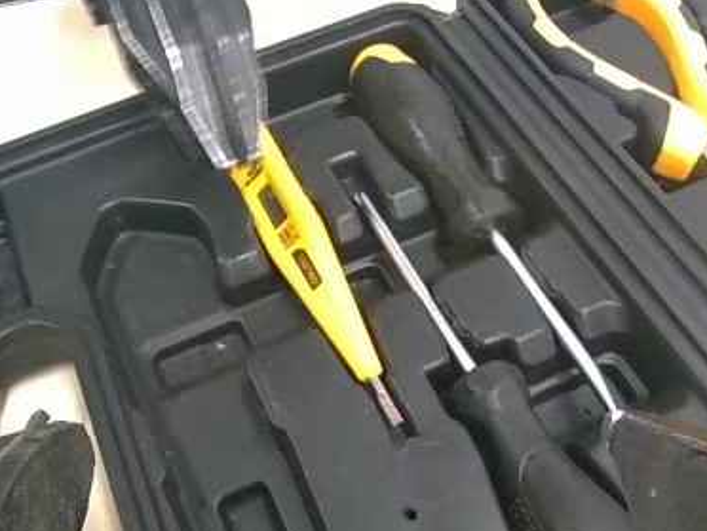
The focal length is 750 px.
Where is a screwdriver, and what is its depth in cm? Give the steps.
Pixel: (291, 231)
Opposite edges: (294, 292), (343, 270)
Apparent size = √((343 - 294)² + (292 - 270)²) = 54 px
Actual size ≈ 1.5 cm
Depth = focal length × actual size / apparent size = 750 × 1.5 / 54 = 20.8 cm
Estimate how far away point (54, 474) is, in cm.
8.8
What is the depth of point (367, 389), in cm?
19.8
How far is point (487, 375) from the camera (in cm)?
19.2
